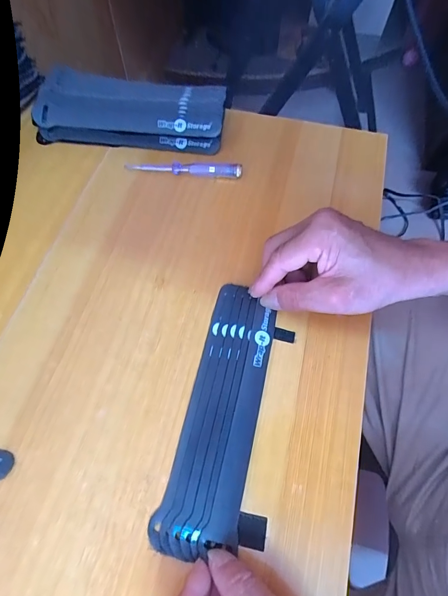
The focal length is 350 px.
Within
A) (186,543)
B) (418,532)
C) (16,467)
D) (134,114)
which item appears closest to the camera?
(186,543)

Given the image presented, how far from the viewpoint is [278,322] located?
0.300 meters

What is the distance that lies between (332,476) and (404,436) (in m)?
0.160

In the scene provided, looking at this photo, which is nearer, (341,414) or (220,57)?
(341,414)

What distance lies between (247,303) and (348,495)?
159mm

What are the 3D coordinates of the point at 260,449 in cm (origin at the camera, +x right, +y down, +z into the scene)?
(2.6, 11.2, 25.8)

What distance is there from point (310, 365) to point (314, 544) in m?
0.120

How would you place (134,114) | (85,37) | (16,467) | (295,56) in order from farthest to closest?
(295,56)
(85,37)
(134,114)
(16,467)

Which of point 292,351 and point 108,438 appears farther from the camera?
point 292,351

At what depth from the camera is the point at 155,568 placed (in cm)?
22.6

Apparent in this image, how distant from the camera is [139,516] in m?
0.240

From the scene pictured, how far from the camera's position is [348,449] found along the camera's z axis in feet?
0.844

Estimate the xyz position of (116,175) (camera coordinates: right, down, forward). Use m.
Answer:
(-0.112, -0.129, 0.367)

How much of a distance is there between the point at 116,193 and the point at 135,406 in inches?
8.42

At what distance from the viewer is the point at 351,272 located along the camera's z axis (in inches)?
9.87

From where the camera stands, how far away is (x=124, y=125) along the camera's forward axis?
14.79 inches

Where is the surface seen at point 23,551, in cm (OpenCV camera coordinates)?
(-13.3, 16.8, 23.2)

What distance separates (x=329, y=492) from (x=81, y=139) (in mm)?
413

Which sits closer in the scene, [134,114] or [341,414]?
[341,414]

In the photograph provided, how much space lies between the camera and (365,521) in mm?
352

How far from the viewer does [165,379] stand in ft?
0.917

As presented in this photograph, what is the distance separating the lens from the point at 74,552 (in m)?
0.230
